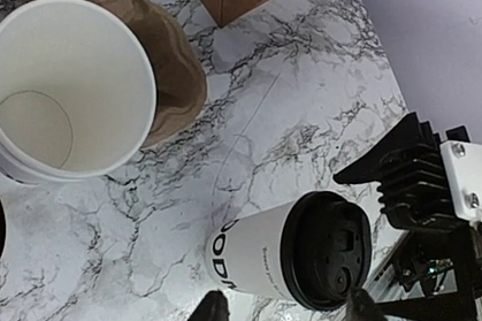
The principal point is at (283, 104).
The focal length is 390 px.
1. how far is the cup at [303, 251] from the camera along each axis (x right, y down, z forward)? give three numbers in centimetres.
(1.3, 9.5, 23.9)
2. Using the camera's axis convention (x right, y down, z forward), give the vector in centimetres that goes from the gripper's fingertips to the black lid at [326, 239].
(2.8, 3.8, 15.6)
